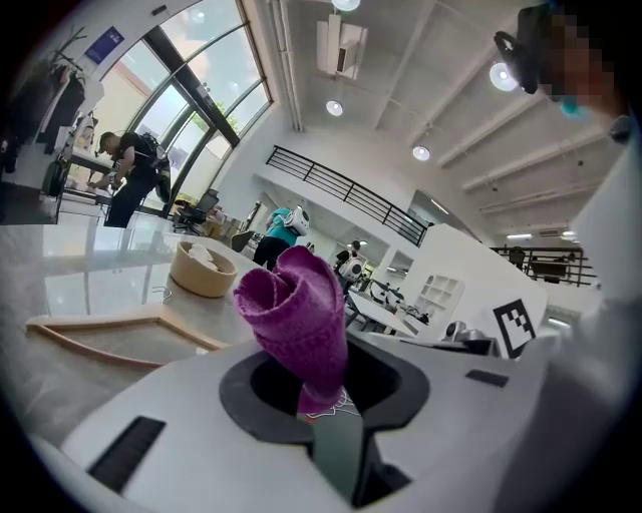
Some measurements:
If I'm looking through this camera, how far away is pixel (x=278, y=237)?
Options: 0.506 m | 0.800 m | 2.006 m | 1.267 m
2.006 m
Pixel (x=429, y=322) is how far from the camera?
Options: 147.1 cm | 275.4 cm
275.4 cm
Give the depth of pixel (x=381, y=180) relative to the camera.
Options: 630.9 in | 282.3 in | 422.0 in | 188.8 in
188.8 in
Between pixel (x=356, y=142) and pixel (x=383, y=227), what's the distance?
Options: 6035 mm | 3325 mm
3325 mm
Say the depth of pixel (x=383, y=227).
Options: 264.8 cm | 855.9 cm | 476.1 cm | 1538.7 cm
476.1 cm
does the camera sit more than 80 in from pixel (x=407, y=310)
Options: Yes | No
Yes
